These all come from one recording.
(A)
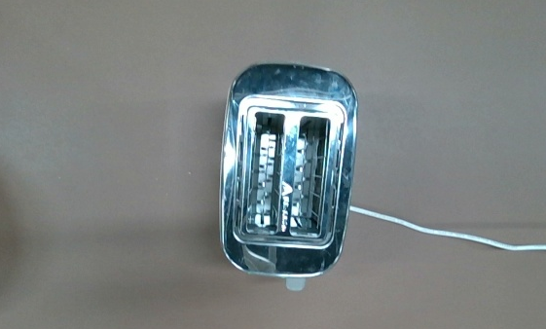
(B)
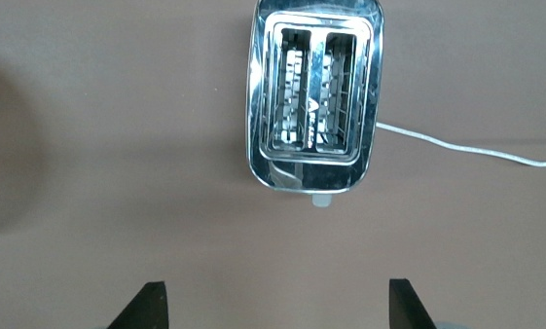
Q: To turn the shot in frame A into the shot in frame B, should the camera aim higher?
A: No
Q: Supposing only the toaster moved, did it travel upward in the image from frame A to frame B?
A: Yes
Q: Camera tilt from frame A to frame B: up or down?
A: Down
